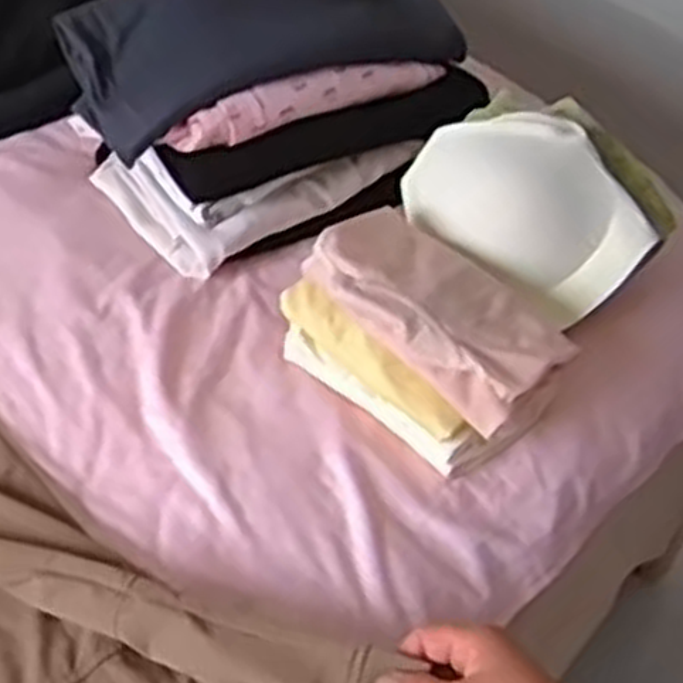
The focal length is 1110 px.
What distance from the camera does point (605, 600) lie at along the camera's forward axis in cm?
123.7

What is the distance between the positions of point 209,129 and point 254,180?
0.074 m

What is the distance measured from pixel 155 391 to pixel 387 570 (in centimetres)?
21.6

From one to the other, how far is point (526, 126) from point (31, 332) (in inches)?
16.09

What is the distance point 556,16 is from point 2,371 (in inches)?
44.39

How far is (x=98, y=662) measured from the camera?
660 mm

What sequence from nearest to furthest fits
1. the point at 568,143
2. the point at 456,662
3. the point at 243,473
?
the point at 456,662, the point at 243,473, the point at 568,143

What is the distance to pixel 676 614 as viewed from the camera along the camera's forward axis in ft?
4.035

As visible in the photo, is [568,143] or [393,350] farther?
[568,143]

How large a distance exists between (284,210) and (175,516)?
28.2 cm

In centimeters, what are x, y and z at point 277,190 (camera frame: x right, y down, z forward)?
(-5.3, -12.3, 90.7)

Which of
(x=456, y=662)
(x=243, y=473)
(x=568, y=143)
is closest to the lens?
(x=456, y=662)

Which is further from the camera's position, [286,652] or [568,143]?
[568,143]

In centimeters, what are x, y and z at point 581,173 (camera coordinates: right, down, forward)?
(18.4, -12.8, 84.9)

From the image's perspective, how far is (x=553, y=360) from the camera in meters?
0.760

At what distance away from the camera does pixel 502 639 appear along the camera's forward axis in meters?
0.591

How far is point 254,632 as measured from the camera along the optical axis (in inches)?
25.12

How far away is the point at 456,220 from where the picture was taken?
2.863ft

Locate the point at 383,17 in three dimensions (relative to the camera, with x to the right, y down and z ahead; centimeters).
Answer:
(3.5, -26.8, 91.8)

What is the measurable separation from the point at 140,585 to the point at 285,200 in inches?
14.40

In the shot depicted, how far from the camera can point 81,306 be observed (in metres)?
0.855

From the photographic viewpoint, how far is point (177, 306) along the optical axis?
857 mm

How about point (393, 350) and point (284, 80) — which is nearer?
point (393, 350)
